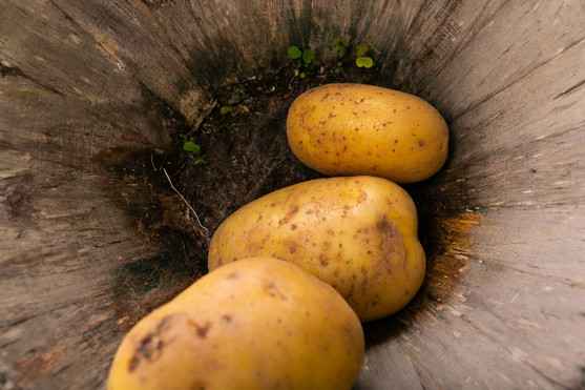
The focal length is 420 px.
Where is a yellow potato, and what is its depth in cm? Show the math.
Position in the image: (334, 238)
Endpoints: (227, 219), (424, 257)
Size in pixels = sqrt((424 - 227)^2 + (257 - 219)^2) = 201 px
Real size ≈ 9.3 cm
Depth = focal length * real size / size in pixels = 420 * 9.3 / 201 = 19.4 cm
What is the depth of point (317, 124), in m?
0.219
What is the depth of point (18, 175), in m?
0.180
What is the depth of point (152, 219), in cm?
23.7
